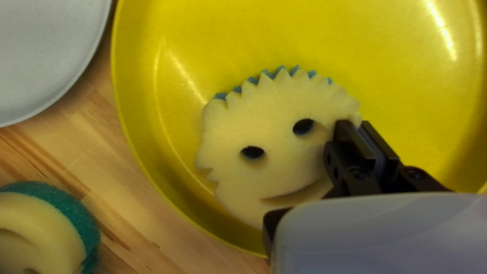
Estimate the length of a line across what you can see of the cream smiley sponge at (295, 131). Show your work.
Actual size ≈ 9.9 cm
Endpoints: (208, 177), (357, 100)
Size in the image = √((357 - 208)² + (177 - 100)²) = 168 px
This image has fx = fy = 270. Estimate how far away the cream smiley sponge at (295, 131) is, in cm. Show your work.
Depth = focal length · actual size / size in the image = 270 · 9.9 / 168 = 15.9 cm
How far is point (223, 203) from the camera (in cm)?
18.0
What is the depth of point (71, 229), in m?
0.208
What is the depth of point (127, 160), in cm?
21.3
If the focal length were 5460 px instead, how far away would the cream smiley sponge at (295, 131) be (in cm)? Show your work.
Depth = focal length · actual size / size in the image = 5460 · 9.9 / 168 = 321.8 cm
